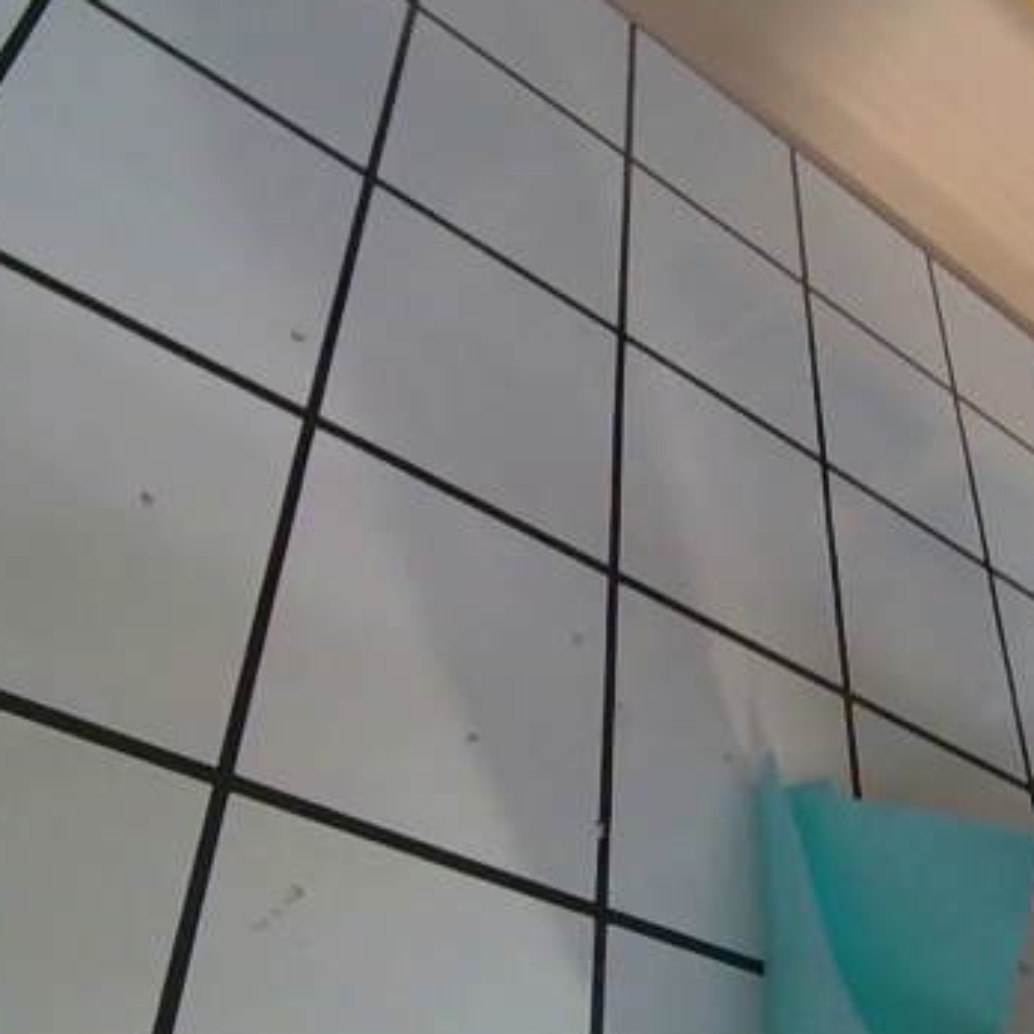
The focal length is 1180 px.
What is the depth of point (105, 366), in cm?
26.7
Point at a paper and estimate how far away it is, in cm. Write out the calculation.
Pixel: (898, 904)
Edges: (770, 1016), (1005, 1007)
Apparent size = sqrt((1005 - 770)^2 + (1016 - 1007)^2) = 235 px
Real size ≈ 6.1 cm
Distance from the camera = focal length * real size / apparent size = 1180 * 6.1 / 235 = 30.6 cm
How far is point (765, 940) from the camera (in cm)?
30.9
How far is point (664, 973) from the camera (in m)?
0.285
